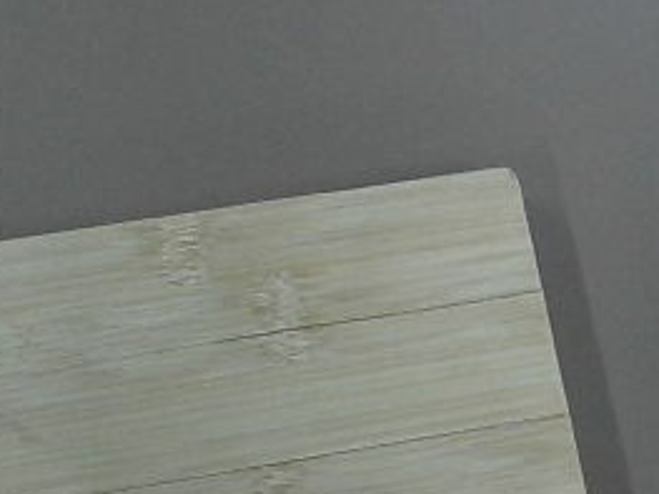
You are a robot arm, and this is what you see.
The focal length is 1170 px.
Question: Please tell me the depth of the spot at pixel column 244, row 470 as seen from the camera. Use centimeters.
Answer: 26.9 centimeters

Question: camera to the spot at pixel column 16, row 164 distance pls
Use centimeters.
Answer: 30.9 centimeters

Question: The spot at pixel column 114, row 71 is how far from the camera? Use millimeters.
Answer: 317 millimeters

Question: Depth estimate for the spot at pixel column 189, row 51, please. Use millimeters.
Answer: 318 millimeters

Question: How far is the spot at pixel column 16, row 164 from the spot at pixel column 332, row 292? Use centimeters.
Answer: 9.1 centimeters

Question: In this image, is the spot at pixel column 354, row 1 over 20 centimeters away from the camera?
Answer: yes

